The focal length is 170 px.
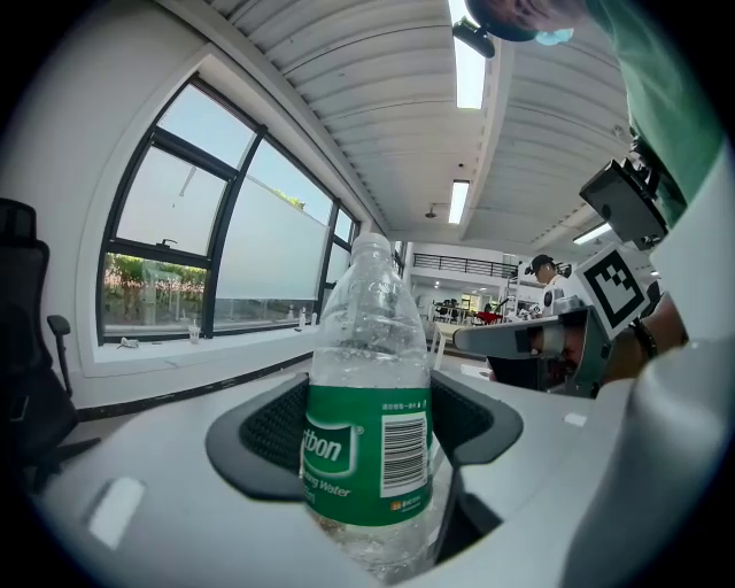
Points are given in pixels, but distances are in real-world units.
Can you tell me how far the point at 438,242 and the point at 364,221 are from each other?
5.963 ft

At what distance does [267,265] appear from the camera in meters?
1.739

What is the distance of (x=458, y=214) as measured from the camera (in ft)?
7.547

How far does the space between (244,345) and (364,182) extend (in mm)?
2756

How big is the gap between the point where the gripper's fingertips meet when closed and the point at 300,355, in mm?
2160

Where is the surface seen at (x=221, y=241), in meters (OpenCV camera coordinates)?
(-1.217, -0.426, 1.188)

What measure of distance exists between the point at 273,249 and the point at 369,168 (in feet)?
5.686

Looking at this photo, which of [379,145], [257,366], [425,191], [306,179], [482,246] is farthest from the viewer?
[482,246]

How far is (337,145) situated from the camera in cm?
177.2

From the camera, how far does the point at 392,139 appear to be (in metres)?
1.586

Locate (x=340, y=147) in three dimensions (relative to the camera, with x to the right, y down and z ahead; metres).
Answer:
(-0.315, -1.844, 1.823)

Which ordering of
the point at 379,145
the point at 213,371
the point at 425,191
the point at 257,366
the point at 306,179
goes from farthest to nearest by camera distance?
the point at 425,191
the point at 306,179
the point at 379,145
the point at 257,366
the point at 213,371

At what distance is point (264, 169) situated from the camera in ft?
4.714

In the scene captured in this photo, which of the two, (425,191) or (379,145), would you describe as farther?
(425,191)

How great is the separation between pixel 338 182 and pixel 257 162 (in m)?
1.114

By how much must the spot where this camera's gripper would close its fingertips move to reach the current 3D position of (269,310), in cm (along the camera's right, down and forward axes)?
(-112.8, 16.3, 176.2)

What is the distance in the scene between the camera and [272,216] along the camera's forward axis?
1680 mm

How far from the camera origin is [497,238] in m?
3.257

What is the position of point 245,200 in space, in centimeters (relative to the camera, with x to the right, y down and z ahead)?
(-113.8, -87.1, 134.0)

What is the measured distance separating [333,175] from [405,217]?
77.57 inches

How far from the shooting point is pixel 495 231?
118.88 inches

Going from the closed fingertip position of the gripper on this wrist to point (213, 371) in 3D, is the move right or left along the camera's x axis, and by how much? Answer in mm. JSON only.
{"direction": "left", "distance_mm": 1179}

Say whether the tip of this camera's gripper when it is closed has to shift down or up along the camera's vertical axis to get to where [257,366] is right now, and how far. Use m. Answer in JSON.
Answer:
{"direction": "down", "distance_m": 0.657}

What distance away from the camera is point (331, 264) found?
285.3cm

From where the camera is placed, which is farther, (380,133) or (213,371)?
(380,133)

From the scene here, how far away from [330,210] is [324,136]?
1.164m

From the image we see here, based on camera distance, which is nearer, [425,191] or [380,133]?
[380,133]
